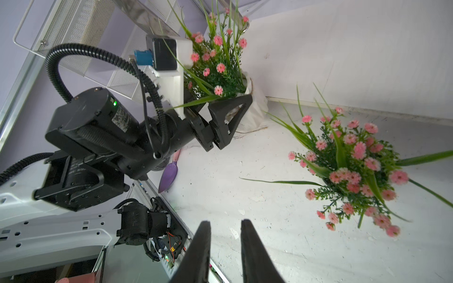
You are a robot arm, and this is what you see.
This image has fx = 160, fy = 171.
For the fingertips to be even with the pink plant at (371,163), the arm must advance 50mm.
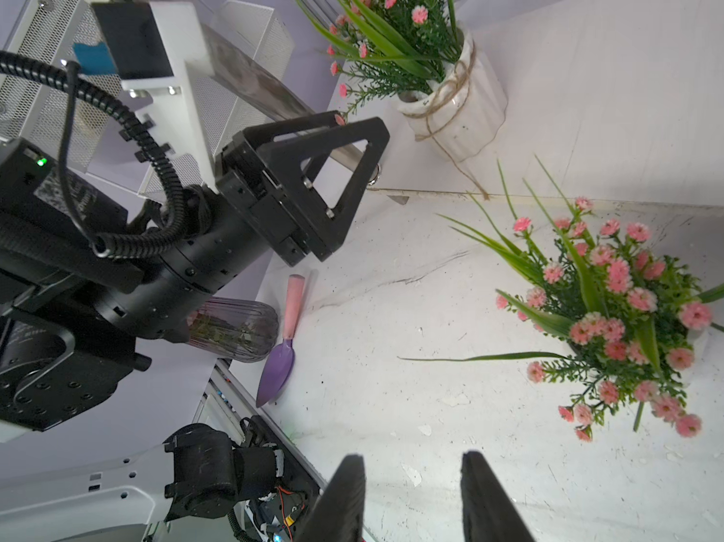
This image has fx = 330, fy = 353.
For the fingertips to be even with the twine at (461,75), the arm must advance 264mm.
